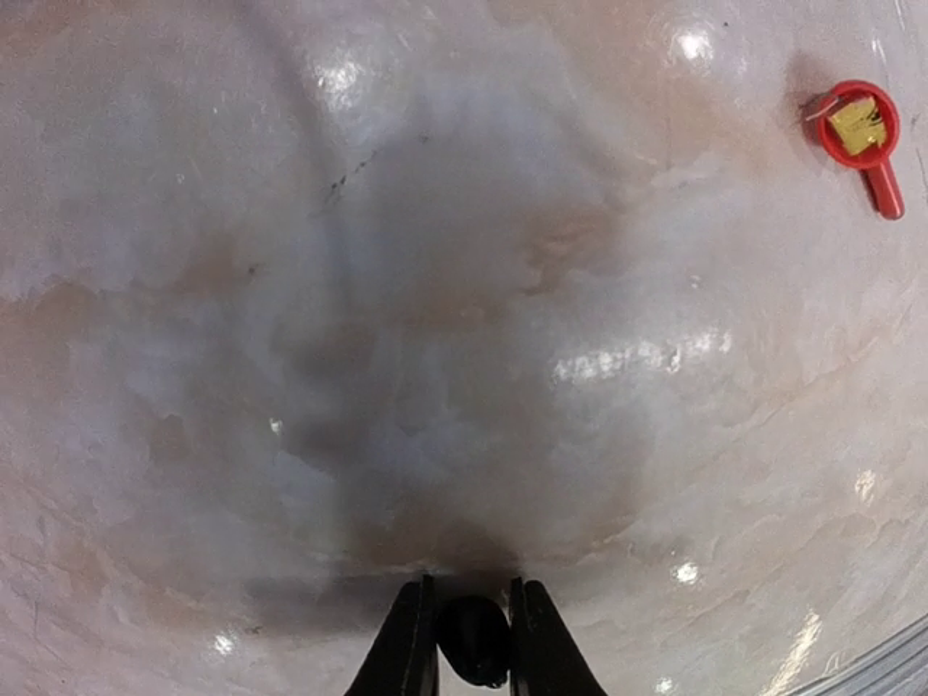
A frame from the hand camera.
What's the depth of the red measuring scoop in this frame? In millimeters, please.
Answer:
64mm
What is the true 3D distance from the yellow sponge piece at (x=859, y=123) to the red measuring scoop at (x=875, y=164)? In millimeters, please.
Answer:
9mm
